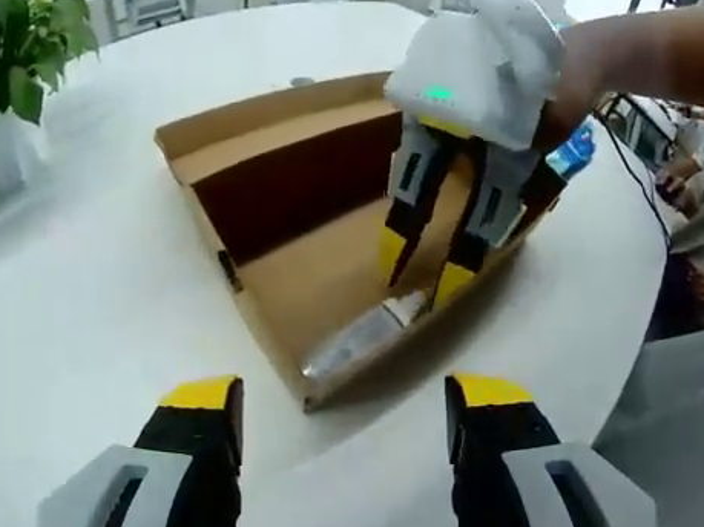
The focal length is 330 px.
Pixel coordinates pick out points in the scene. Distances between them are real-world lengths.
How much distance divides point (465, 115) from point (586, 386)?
29.1 cm

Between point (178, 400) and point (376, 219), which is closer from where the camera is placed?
point (178, 400)

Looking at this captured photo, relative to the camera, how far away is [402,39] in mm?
662

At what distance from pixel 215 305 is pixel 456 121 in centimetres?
21.8

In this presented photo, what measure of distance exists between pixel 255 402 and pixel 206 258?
0.132 metres

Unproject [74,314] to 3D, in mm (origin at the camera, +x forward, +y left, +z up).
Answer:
(210, 249, -53)

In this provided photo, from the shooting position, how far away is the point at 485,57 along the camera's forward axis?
98mm

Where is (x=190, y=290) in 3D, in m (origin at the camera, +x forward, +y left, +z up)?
(0.247, 0.134, -0.024)

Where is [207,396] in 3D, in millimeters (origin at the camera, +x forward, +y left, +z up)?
(88, 44, -42)

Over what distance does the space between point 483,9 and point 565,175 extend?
40.9 centimetres

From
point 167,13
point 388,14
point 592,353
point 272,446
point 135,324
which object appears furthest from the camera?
point 167,13

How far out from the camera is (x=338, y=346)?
8.23 inches

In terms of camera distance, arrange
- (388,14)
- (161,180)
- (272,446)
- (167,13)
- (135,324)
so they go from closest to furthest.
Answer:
(272,446) → (135,324) → (161,180) → (388,14) → (167,13)

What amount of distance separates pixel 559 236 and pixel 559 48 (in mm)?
322

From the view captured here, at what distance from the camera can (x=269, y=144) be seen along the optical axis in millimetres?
332

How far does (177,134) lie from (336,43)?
464mm

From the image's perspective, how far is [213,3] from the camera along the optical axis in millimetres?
1970

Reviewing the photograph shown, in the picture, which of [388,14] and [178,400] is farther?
[388,14]

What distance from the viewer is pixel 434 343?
252mm

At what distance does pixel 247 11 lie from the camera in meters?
0.706

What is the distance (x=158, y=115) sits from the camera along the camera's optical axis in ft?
1.216

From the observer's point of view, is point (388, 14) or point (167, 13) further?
point (167, 13)

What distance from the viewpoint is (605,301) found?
29.8 centimetres
